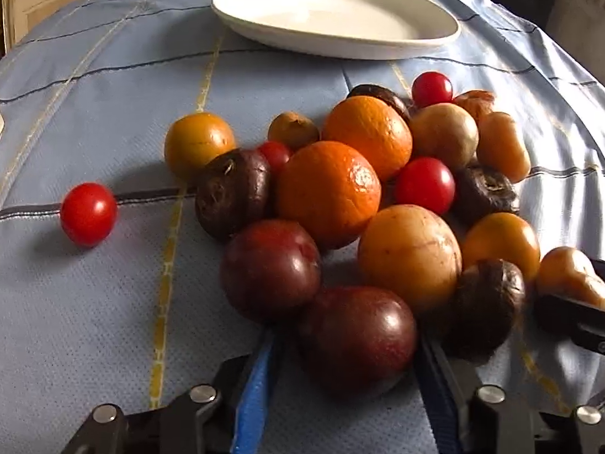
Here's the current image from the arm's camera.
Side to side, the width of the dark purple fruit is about 3.8 cm.
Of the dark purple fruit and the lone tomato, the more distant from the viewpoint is the lone tomato.
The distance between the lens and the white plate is 32.4 cm.
